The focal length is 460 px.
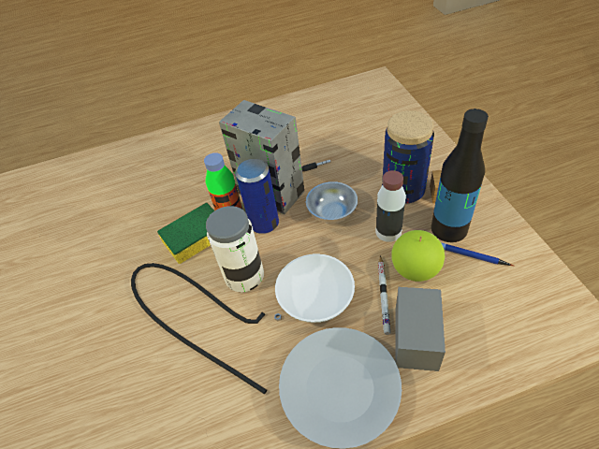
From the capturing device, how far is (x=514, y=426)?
1.276m

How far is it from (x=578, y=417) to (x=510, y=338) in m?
0.875

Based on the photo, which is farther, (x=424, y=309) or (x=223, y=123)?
(x=223, y=123)

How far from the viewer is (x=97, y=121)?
2.412 meters

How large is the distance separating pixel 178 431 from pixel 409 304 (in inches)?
13.72

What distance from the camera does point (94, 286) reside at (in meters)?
0.769

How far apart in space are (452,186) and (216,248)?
1.148 feet

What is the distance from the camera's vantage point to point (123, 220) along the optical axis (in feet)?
2.830

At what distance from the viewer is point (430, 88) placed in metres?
2.322

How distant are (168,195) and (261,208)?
238 millimetres

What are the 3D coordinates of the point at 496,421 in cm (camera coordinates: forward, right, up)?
(128.8, 54.9, -54.9)

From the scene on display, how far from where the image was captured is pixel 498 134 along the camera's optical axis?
80.87 inches

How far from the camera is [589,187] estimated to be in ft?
5.923

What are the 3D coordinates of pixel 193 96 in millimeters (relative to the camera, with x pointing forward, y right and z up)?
(2475, -569, 684)

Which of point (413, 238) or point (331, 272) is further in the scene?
point (331, 272)

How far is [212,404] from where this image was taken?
24.53 inches

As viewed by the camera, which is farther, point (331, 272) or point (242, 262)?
point (331, 272)
